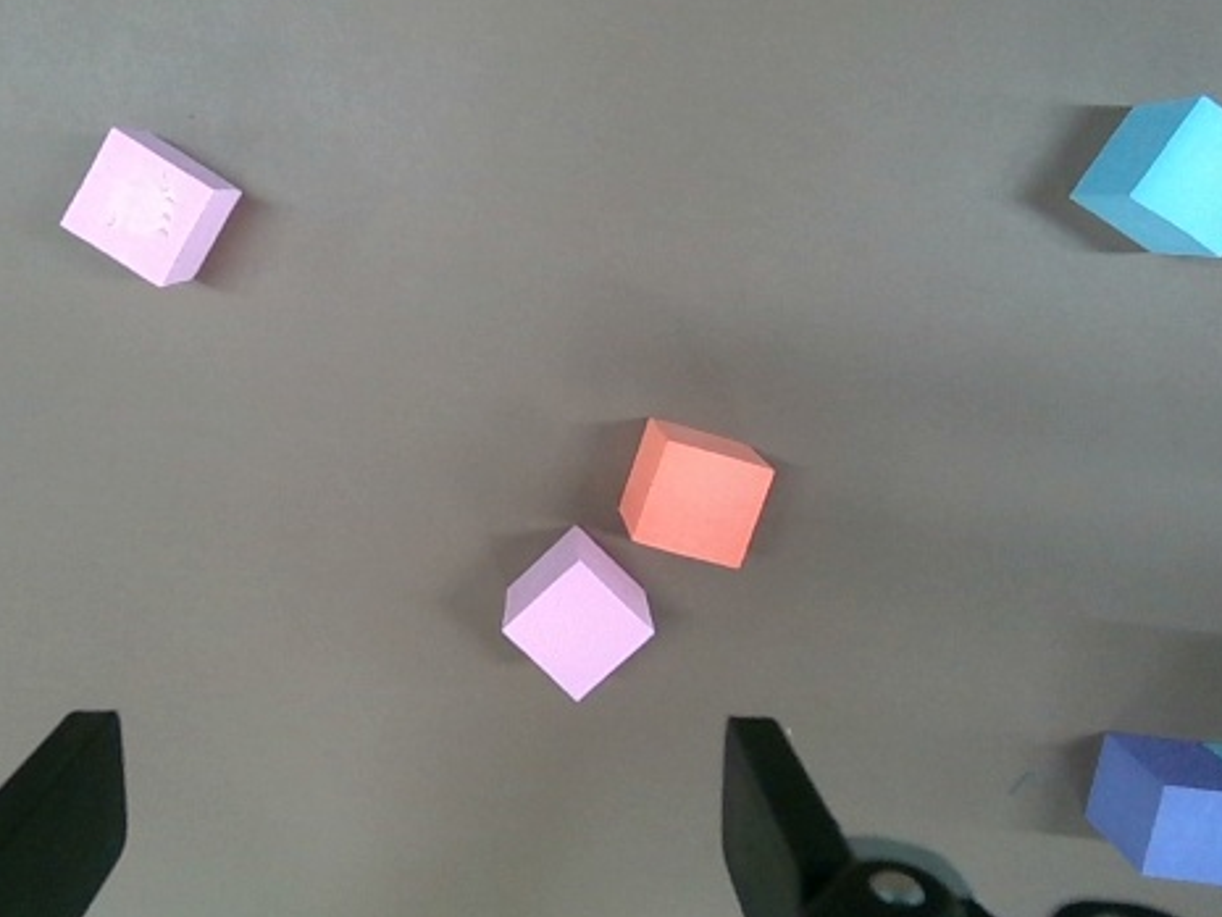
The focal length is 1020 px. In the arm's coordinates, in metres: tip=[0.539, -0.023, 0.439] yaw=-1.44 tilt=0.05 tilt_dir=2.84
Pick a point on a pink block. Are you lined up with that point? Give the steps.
Pink block: at (582, 610)
Where the gripper would land: (487, 391)
Offset right in the picture ≈ 0.051 m
Offset up in the picture ≈ -0.115 m
Picture right, in the arm's axes = (cos(yaw), sin(yaw)) = (cos(-1.44), sin(-1.44)) = (0.130, -0.991)
Picture up, in the arm's axes = (-sin(yaw), cos(yaw)) = (0.991, 0.130)
Move = offset right × picture right + offset up × picture up = 0.051 × (0.130, -0.991) + (-0.115) × (0.991, 0.130) = (-0.107, -0.065) m
Target = tip + move = (0.539, -0.023) + (-0.107, -0.065) = (0.432, -0.088) m
Distance to move = √((-0.107)² + (-0.065)²) = 0.125 m
Lined up (within 0.02 m)? 0.125 ≥ 0.02, so no
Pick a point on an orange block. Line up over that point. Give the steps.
Orange block: at (702, 492)
Where the gripper would land: (487, 391)
Offset right in the picture ≈ 0.117 m
Offset up in the picture ≈ -0.049 m
Picture right, in the arm's axes = (cos(yaw), sin(yaw)) = (cos(-1.44), sin(-1.44)) = (0.130, -0.991)
Picture up, in the arm's axes = (-sin(yaw), cos(yaw)) = (0.991, 0.130)
Move = offset right × picture right + offset up × picture up = 0.117 × (0.130, -0.991) + (-0.049) × (0.991, 0.130) = (-0.033, -0.122) m
Target = tip + move = (0.539, -0.023) + (-0.033, -0.122) = (0.506, -0.145) m
Distance to move = √((-0.033)² + (-0.122)²) = 0.126 m
Already lined up (within 0.02 m)? 0.126 ≥ 0.02, so no
